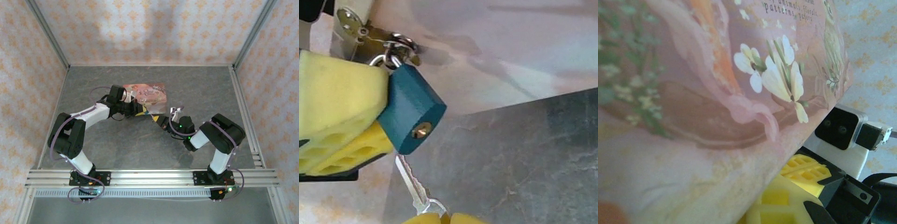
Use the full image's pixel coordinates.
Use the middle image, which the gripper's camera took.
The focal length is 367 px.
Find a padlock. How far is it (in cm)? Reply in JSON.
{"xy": [408, 109], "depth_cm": 13.0}
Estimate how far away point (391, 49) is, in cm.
14.8
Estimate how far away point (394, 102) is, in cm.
13.5
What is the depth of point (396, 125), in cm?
13.3
